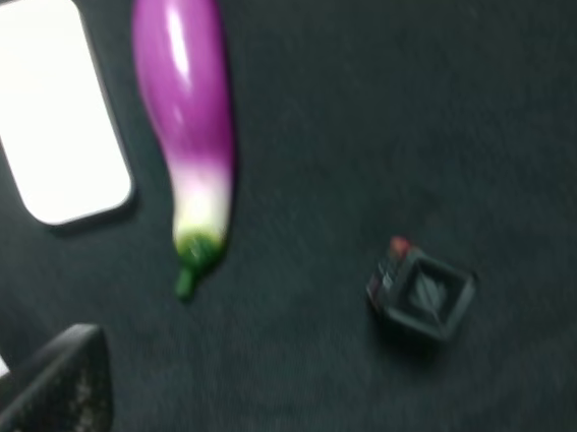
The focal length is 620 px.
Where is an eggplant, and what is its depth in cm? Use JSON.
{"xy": [178, 44], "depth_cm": 33.9}
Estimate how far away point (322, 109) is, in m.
0.375
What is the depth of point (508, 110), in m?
0.378
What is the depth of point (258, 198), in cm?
37.5
